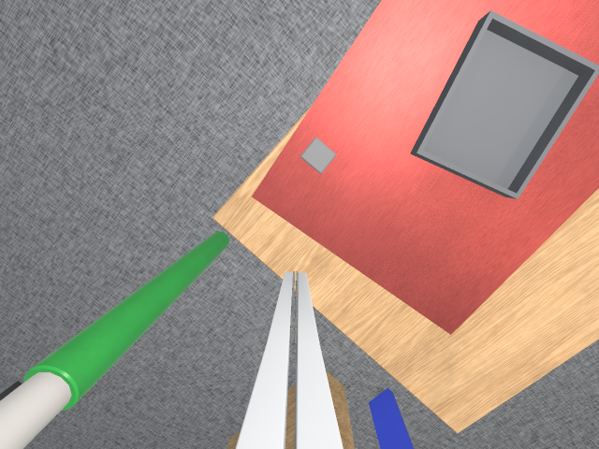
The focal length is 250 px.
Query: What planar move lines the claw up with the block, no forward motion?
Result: right by 2.3 cm, up by 3.3 cm
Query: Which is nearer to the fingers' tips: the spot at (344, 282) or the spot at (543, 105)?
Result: the spot at (344, 282)
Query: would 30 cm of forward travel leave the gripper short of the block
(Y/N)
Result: N
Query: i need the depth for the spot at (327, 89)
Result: 30.7 cm
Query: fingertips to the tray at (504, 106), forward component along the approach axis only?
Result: 22.6 cm
